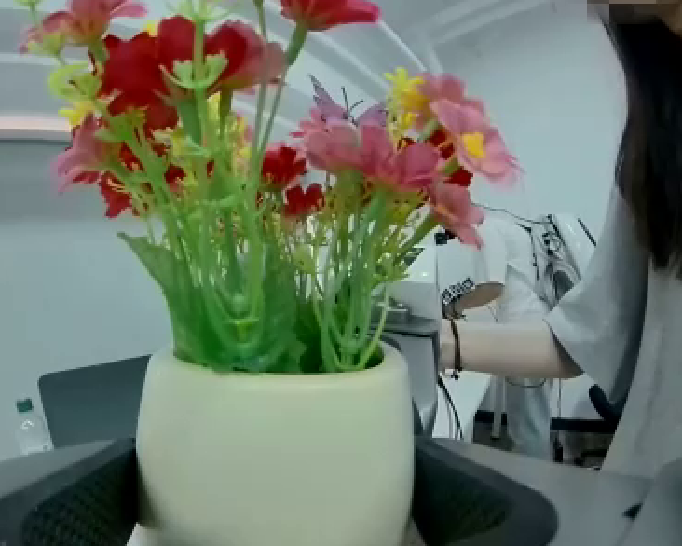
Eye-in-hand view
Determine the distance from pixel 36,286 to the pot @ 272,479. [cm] 95.1 centimeters.
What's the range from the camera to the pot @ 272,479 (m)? 0.049 meters.
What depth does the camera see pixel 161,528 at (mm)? 47 millimeters.
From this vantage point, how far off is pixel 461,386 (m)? 0.886 meters.
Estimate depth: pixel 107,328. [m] 0.657 meters.
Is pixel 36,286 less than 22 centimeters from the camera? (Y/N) N.
